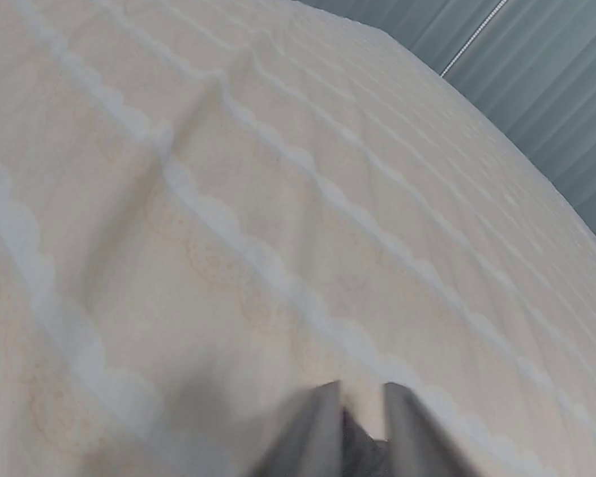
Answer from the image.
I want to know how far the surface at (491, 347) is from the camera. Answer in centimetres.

I'd estimate 16.3 centimetres.

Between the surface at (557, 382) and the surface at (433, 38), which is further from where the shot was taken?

It's the surface at (433, 38).

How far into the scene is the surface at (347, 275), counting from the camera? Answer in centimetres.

Close to 15.3 centimetres.

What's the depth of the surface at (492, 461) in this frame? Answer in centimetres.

It's 11.0 centimetres away.

